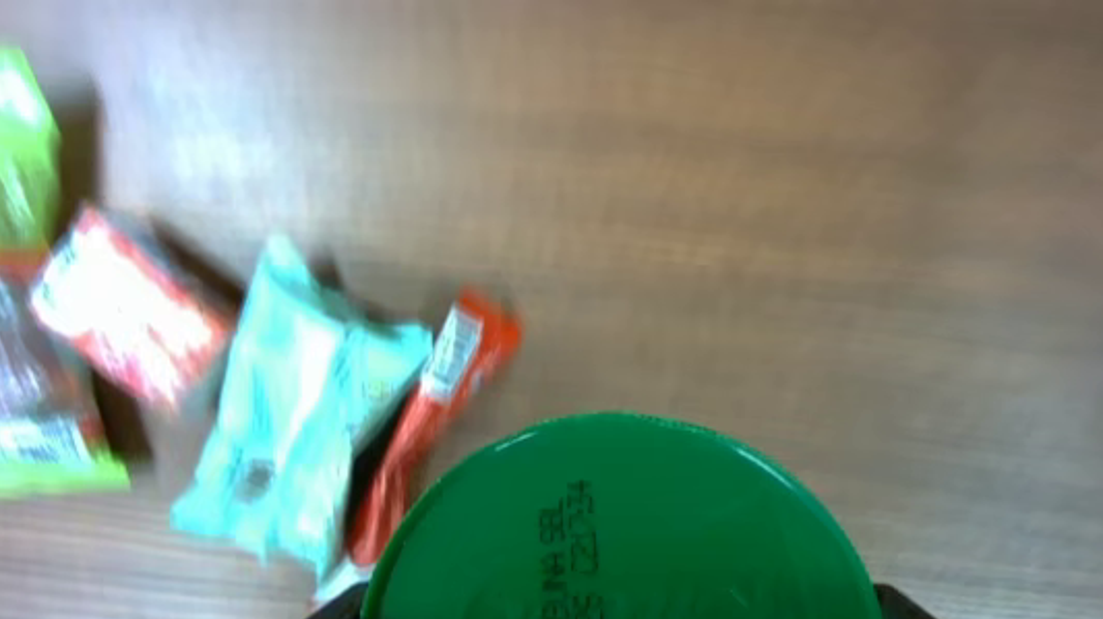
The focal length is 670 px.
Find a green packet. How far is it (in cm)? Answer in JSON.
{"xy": [15, 131], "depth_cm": 26.6}
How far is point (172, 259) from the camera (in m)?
0.273
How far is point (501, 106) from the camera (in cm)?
28.0
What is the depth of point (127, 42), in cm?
28.1
